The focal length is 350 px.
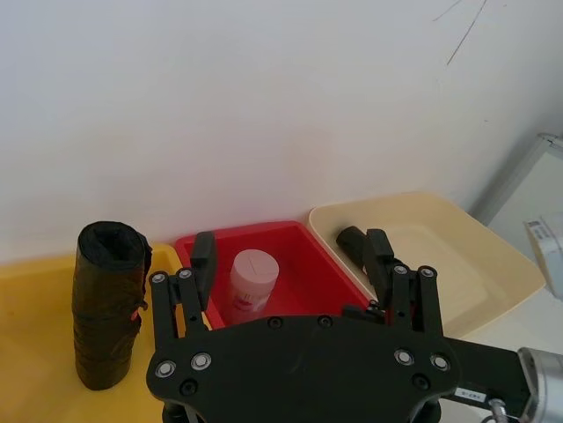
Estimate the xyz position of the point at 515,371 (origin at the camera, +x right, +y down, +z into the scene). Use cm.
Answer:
(17.1, 11.6, 25.0)

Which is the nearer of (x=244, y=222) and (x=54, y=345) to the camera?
(x=54, y=345)

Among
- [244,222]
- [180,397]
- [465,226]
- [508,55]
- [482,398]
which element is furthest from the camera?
[465,226]

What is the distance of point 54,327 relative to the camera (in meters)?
0.336

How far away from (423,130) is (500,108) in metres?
0.185

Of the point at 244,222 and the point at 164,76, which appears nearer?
the point at 164,76

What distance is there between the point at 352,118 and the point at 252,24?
0.196m

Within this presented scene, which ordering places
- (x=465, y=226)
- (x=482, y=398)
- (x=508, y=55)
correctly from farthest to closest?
1. (x=465, y=226)
2. (x=508, y=55)
3. (x=482, y=398)

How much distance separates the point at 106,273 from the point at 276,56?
241 millimetres

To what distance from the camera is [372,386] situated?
97 mm

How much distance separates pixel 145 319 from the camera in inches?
15.13

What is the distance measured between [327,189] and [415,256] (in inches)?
10.36

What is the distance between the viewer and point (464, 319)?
1.733 feet

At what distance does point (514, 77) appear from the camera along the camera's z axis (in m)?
0.566

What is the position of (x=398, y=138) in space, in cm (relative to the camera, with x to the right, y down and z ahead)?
(18.1, -11.2, 53.2)

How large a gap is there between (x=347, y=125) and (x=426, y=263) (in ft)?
1.102

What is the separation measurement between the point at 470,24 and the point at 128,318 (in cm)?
51.1

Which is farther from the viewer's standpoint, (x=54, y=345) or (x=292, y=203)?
(x=292, y=203)

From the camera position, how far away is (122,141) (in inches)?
11.45

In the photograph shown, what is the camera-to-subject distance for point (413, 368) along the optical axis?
0.101m

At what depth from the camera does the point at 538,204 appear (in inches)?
29.17

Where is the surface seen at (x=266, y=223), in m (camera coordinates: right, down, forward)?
(-0.020, 0.016, 0.477)

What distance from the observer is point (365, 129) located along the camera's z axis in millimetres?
478
